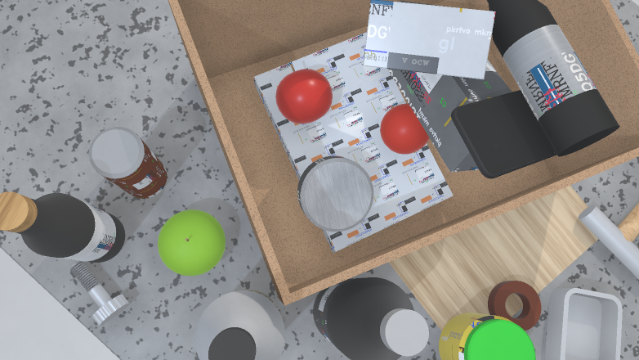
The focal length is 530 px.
the camera and the bottle located at (370,321) less than 60 centimetres apart?
Yes
the camera and the spot at (375,23) less than 40 centimetres apart?
No
the camera and the tray located at (583,332) less than 130 centimetres apart?
Yes
the camera and the phone located at (502,134) less than 80 centimetres apart?
Yes
the camera and the box located at (428,38) less than 99 centimetres apart?
Yes
the camera and the spot at (394,125) less than 100 centimetres apart?
Yes
Distance of the spot at (443,165) from camera < 30 centimetres?
No
Given 42 centimetres, is the spot at (434,179) nearer the camera than that?
No
